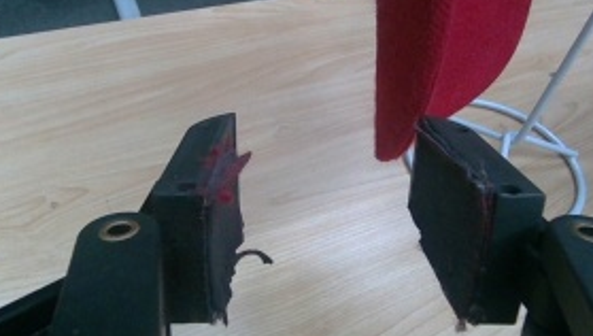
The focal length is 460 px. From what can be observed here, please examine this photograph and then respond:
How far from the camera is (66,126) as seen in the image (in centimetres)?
32.9

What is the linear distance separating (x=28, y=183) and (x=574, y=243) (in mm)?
309

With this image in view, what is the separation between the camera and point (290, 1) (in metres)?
0.49

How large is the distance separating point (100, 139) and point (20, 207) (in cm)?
7.0

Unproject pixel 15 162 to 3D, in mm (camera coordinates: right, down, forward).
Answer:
(-188, -4, 303)

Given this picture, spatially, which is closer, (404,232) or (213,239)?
(213,239)

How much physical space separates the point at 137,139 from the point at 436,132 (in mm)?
274

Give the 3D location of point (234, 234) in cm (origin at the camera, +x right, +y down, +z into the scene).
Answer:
(-1.2, 1.3, 9.3)

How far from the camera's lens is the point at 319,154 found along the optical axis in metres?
0.34

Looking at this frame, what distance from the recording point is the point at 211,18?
447mm

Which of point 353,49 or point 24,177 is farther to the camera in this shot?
point 353,49

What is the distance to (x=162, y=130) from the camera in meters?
0.34

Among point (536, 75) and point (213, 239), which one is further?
point (536, 75)

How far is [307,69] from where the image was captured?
16.08 inches

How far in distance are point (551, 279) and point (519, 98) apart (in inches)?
15.38

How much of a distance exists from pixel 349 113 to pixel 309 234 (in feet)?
0.41

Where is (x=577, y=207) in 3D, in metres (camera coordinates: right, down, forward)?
(0.198, 0.027, 0.331)

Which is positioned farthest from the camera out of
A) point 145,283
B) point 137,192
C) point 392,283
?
point 137,192

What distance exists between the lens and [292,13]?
0.47 metres

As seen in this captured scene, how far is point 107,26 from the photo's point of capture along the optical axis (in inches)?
16.41

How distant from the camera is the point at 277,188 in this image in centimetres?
31.5

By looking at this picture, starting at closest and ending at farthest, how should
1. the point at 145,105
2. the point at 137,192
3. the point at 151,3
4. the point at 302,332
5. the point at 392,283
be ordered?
the point at 302,332 → the point at 392,283 → the point at 137,192 → the point at 145,105 → the point at 151,3

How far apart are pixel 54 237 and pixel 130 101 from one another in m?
0.13
